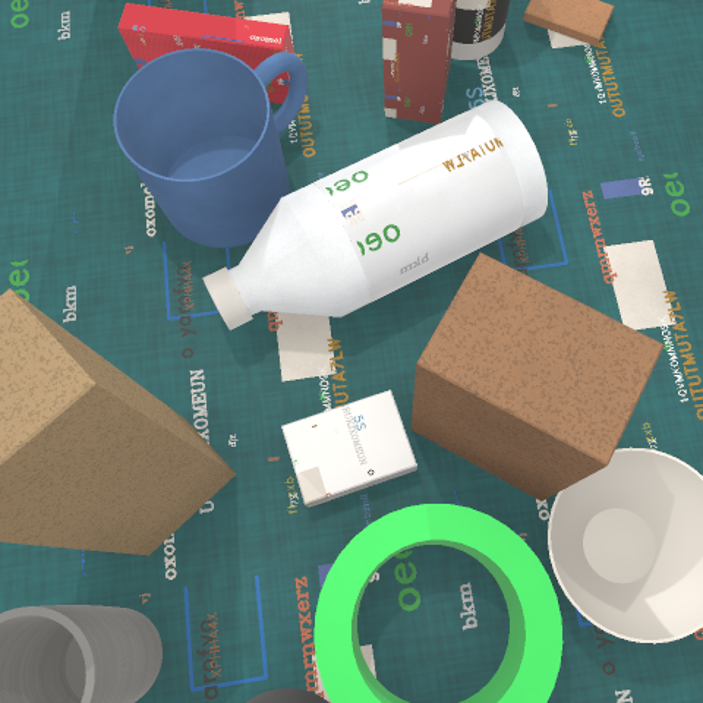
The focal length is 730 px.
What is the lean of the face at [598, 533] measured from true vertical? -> 90°
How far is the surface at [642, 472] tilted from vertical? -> 32°
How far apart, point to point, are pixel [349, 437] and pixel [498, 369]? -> 13 cm
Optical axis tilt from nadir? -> 18°
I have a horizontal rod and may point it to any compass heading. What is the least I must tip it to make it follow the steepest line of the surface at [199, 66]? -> 90°
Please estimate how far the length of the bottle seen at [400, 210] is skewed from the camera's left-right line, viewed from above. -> 27°
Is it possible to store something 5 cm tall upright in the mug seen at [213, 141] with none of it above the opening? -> yes
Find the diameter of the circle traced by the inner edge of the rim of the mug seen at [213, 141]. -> 7 cm
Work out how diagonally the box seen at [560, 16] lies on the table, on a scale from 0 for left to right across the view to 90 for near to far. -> 25°
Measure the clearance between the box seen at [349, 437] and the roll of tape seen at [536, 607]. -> 2 cm
